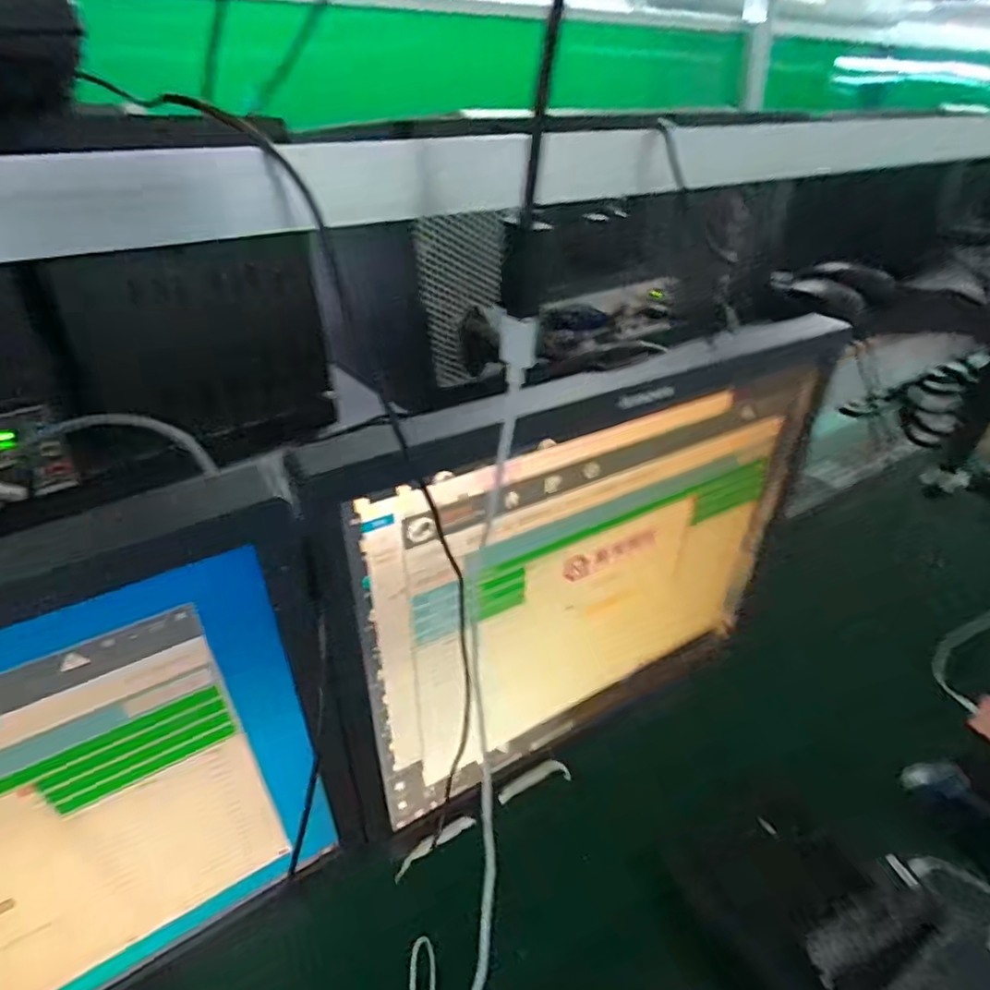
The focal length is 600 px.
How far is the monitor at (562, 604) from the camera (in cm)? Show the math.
Edges: (353, 611), (843, 330)
Actual span: about 37.6 cm
Span in pixels = sqrt((843 - 353)^2 + (611 - 330)^2) = 565 px
Distance from the camera = focal length * actual span / span in pixels = 600 * 37.6 / 565 = 39.9 cm
